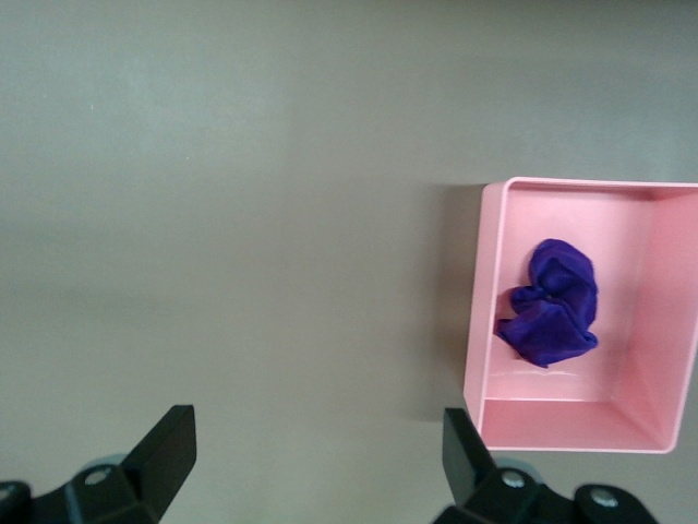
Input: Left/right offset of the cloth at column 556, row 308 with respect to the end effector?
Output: Right 260mm.
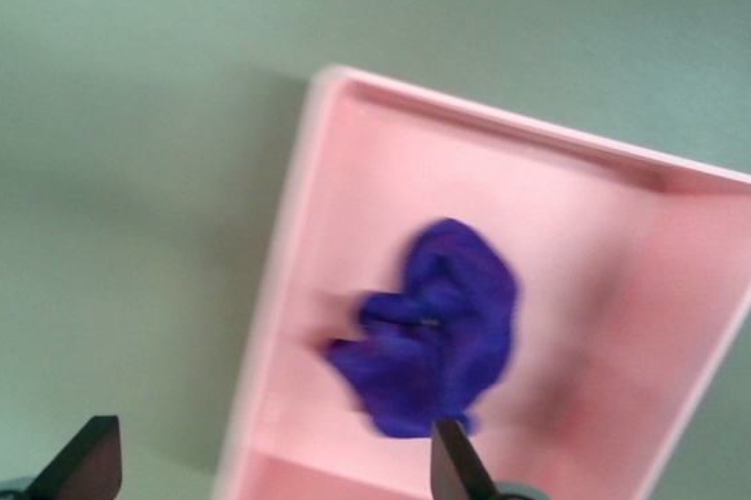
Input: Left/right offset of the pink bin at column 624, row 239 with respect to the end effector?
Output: Right 223mm.
